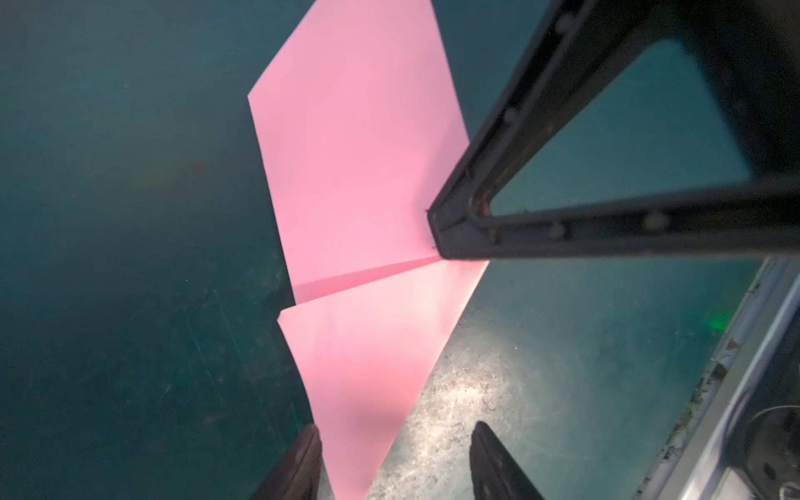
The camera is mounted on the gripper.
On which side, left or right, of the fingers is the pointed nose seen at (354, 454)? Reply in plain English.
Left.

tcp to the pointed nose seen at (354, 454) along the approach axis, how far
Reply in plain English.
Roughly 2.0 centimetres.

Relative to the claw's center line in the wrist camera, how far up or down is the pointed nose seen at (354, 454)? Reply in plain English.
Move 4.9 centimetres down.

